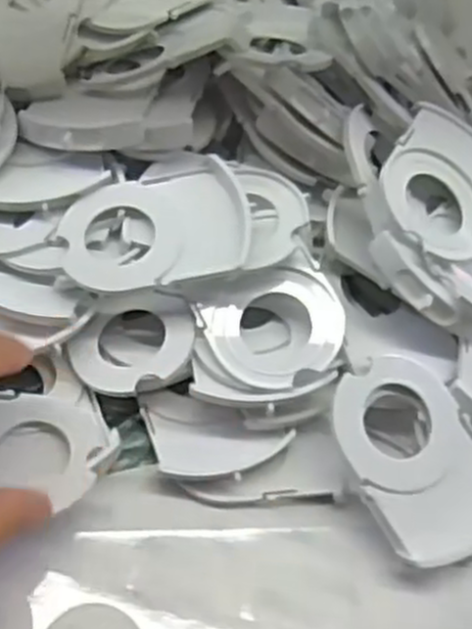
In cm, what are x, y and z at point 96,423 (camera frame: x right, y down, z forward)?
(-5.7, 4.4, 31.7)

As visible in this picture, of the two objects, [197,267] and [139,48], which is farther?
[139,48]

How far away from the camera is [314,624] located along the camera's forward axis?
30.0 centimetres

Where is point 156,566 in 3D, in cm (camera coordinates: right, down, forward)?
(-3.1, 9.7, 30.4)

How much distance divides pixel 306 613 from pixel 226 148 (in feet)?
0.690

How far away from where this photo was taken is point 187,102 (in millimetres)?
349

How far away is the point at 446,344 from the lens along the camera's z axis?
1.124ft

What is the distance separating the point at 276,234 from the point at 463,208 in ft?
0.269

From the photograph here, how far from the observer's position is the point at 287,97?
13.26 inches

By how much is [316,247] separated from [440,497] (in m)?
0.115

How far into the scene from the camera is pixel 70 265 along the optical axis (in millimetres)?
315

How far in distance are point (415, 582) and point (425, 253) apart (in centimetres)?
12.9

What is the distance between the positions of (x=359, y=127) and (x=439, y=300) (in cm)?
8.2

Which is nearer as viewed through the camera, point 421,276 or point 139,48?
point 421,276

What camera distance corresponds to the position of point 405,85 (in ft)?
1.150

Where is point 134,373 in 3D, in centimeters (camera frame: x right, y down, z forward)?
(-4.2, 2.4, 31.8)

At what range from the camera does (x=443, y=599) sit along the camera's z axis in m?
0.313

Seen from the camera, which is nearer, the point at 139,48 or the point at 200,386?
the point at 200,386

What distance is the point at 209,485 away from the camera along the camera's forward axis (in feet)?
1.045

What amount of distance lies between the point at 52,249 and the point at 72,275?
0.061ft

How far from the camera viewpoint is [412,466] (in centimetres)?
31.7
